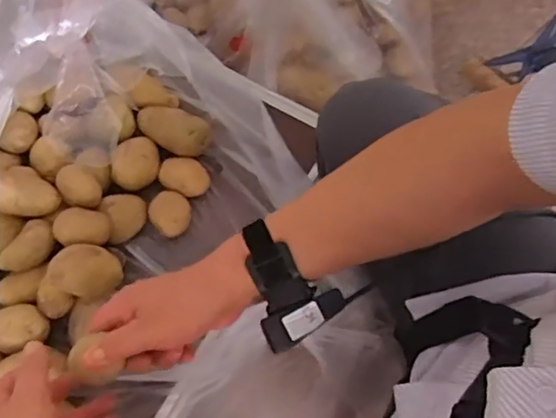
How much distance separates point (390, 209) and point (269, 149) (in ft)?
0.741

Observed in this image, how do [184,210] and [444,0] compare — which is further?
[444,0]

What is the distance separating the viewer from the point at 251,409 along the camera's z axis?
59.7 centimetres

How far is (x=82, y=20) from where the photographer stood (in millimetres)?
551

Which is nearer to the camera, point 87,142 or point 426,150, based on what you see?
point 426,150

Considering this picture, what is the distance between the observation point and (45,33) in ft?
1.732

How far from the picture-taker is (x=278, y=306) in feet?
1.585

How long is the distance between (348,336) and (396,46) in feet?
2.206

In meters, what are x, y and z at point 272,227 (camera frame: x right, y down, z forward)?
(-0.005, 0.014, 0.461)

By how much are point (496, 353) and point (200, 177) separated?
0.402 metres

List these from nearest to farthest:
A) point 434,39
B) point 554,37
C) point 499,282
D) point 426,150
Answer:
1. point 426,150
2. point 499,282
3. point 554,37
4. point 434,39

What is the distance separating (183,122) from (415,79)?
0.560 metres

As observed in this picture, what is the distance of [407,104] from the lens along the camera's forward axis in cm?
60.3

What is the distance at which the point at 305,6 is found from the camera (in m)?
1.030

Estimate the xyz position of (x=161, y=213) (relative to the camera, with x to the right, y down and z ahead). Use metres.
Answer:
(-0.136, 0.005, 0.669)

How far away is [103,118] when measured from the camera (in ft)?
2.248

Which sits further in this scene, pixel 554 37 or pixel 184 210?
pixel 554 37

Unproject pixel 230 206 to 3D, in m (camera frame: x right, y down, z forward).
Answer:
(-0.057, -0.003, 0.695)

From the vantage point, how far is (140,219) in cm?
66.2

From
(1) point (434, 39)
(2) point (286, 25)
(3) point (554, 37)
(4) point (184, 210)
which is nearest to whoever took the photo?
(4) point (184, 210)

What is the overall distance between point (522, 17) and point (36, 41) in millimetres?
987

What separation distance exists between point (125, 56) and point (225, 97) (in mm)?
154

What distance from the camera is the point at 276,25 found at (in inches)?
39.44
